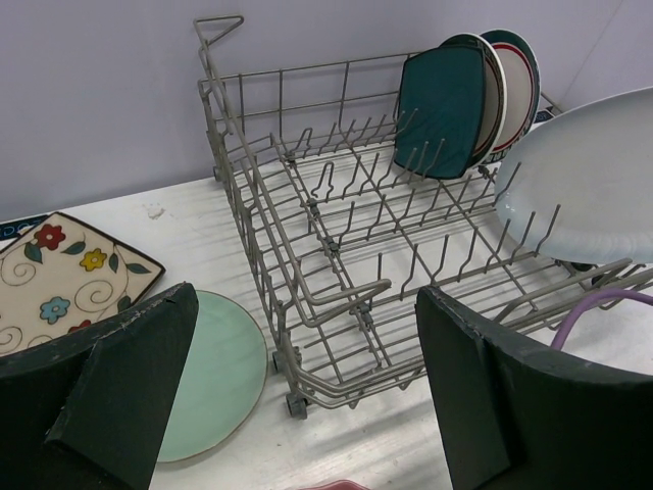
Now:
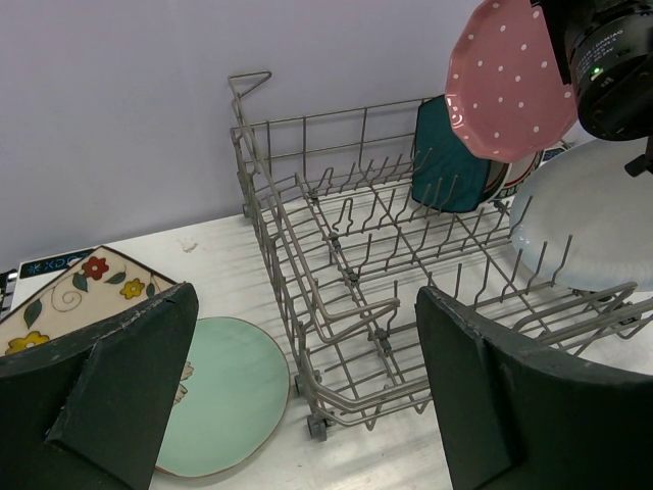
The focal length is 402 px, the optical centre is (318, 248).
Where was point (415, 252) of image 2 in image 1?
[398, 220]
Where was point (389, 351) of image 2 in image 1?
[371, 325]
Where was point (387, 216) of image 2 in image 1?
[369, 182]
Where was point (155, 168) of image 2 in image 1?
[113, 126]
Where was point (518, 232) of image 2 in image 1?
[504, 200]
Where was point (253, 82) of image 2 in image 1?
[223, 27]
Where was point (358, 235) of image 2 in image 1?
[338, 201]
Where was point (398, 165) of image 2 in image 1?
[381, 126]
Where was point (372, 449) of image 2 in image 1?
[354, 425]
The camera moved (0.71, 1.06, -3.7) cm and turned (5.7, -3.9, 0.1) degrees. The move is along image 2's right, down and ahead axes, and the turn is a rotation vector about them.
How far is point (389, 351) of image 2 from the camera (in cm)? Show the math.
In image 1: (371, 325)
Lens distortion: small
Corrected for the turn = (371, 325) rotated by (-5.7, 3.9, -0.1) degrees = (401, 368)
Parallax in y = 368 - 351 = 17 px
Pixels from centre = 368 - 248 = 120 px
Depth = (focal length * move down - pixels from centre * move ahead) / parallax = (402 * 1.06 - 120 * (-3.7)) / 17 = (426.12 - (-444)) / 17 = 870.12 / 17 = 51.2 cm
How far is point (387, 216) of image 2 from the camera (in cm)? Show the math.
In image 1: (369, 182)
Lens distortion: small
Corrected for the turn = (369, 182) rotated by (-5.7, 3.9, -0.1) degrees = (396, 222)
Parallax in x = 396 - 387 = 9 px, too small to triangulate
Depth by eye ≈ 71.1 cm
